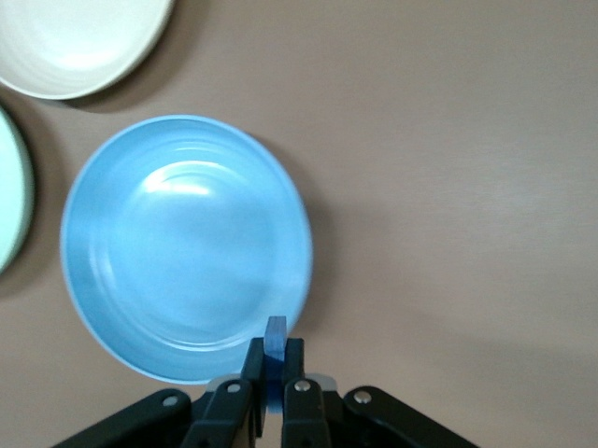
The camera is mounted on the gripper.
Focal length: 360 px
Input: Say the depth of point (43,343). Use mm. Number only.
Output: 328
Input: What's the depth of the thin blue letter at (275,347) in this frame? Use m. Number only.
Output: 0.142
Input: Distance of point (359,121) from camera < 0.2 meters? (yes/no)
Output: no
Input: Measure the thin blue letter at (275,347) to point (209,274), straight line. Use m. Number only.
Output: 0.155
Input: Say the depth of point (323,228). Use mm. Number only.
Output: 271
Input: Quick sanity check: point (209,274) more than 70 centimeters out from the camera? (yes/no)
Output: no
